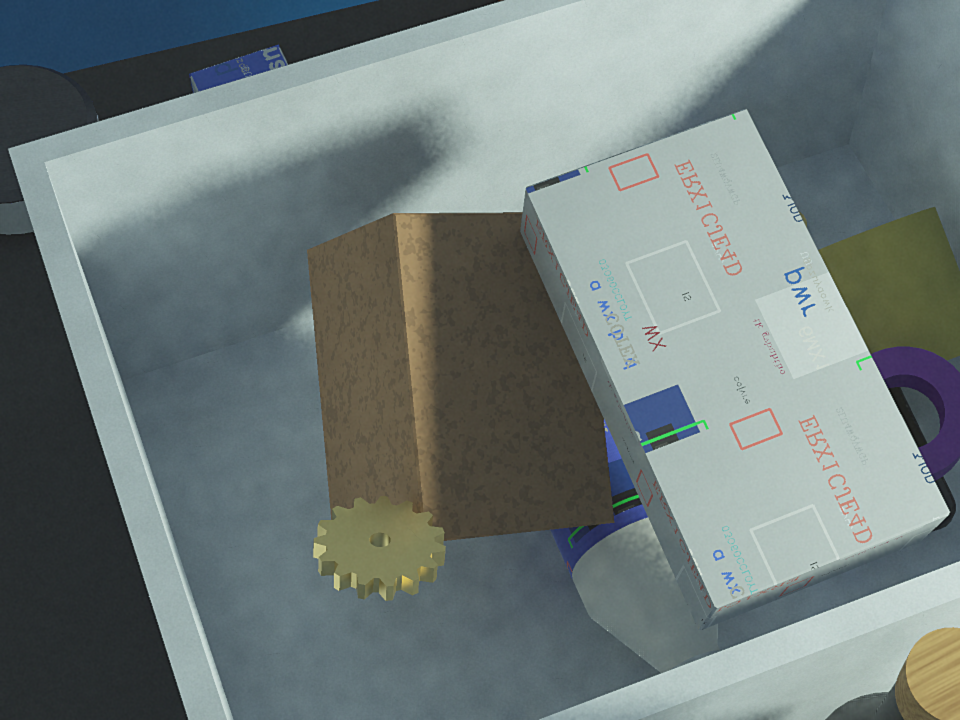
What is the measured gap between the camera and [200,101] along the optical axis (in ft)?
2.338

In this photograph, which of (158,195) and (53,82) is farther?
(53,82)

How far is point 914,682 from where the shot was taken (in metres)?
0.522

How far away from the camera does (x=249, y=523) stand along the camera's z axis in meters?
0.803

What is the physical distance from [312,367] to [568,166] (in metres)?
0.151

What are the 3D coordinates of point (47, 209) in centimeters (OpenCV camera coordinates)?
(-16.4, -5.7, 68.6)

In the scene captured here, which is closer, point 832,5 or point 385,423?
point 385,423

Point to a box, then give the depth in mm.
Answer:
[453,378], 686 mm

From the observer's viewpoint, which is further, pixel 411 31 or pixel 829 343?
pixel 411 31

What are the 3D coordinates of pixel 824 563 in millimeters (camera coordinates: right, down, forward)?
(119, 70, 626)

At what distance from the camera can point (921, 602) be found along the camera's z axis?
601 millimetres

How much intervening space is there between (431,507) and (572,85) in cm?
21.2

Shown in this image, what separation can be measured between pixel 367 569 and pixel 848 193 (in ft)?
1.210

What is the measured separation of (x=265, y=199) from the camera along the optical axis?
769mm

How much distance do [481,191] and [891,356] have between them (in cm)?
19.9

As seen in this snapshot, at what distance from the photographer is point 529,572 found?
789 millimetres

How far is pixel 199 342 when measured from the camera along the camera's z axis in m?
0.839

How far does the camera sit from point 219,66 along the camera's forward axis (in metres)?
0.876

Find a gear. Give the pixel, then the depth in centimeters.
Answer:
[379,548], 65.2 centimeters
